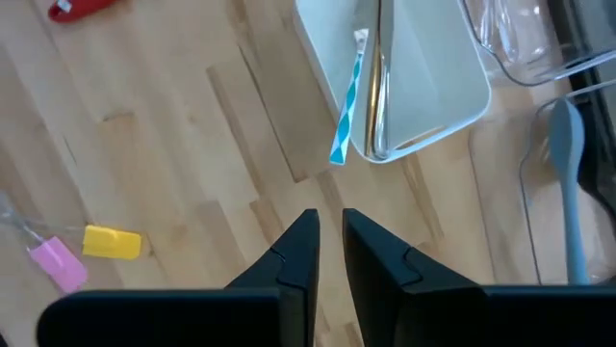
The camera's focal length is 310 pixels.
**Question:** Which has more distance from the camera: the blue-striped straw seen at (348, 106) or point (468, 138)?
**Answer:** point (468, 138)

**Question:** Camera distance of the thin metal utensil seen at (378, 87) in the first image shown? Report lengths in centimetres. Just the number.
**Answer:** 29.9

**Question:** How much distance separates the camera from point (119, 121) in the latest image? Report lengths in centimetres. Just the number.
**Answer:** 33.5

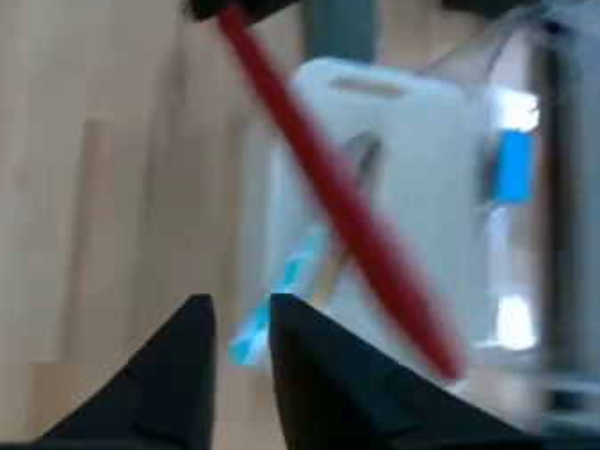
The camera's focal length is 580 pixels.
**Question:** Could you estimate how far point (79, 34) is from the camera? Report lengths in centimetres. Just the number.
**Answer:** 35.9

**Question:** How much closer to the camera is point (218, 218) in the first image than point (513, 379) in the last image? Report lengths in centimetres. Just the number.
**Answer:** 15.0

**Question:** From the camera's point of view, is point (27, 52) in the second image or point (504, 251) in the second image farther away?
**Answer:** point (504, 251) in the second image

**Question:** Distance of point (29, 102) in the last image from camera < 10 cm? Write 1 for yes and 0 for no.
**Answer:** 0

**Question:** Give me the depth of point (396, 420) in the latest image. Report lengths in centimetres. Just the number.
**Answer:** 6.5

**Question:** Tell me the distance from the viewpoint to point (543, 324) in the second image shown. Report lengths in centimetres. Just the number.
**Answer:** 52.8

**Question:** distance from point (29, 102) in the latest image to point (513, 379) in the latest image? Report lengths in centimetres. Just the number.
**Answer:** 42.7

